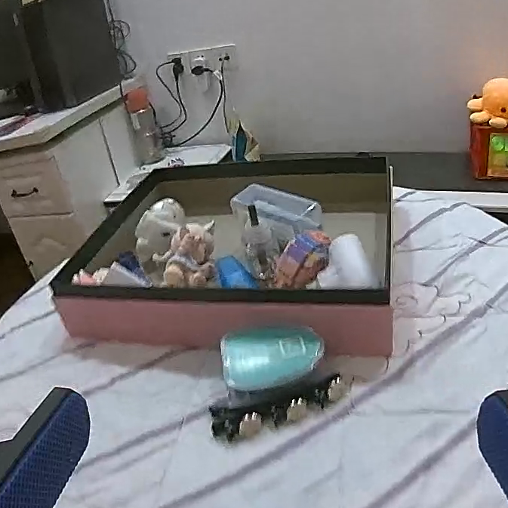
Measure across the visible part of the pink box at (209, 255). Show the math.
Real size ≈ 29.9 cm
Edge pixels: (74, 255), (391, 255)
Size in the image = 391 - 74 = 317 px
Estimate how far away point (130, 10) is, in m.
1.383
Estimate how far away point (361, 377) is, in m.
0.314
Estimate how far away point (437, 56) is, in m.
1.258
